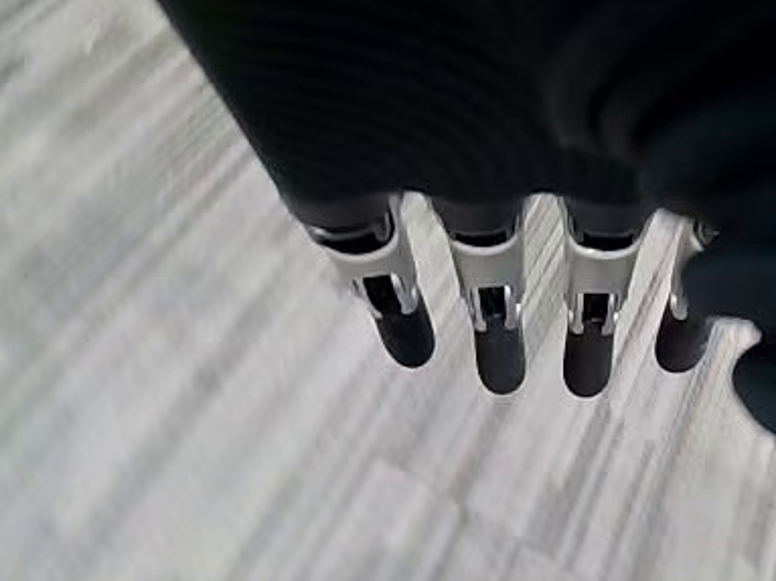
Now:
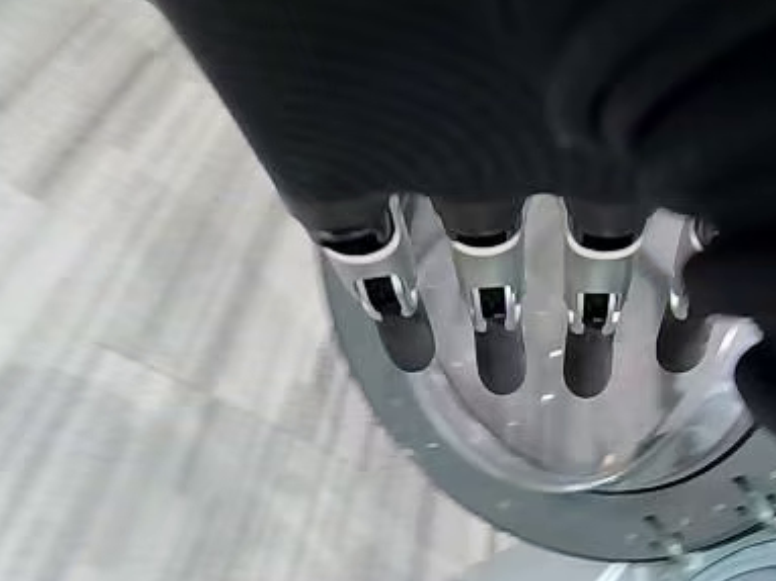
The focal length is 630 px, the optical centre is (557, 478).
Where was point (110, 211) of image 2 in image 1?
hidden
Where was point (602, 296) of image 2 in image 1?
on the gripper
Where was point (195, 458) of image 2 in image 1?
[439, 580]
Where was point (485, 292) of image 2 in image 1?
on the gripper
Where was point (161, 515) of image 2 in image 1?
out of view
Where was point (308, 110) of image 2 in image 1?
on the gripper
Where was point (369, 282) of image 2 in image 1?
on the gripper
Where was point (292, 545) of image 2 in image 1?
out of view
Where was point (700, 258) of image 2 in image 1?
on the gripper
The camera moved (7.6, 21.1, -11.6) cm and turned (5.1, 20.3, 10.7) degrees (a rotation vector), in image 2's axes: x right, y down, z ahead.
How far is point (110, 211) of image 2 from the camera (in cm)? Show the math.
Same point in image 1: hidden, so can't triangulate
Depth by eye ~ 69.0 cm
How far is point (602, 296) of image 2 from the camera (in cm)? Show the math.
Same point in image 1: it moves with the camera, so can't triangulate
Depth by eye ~ 15.9 cm
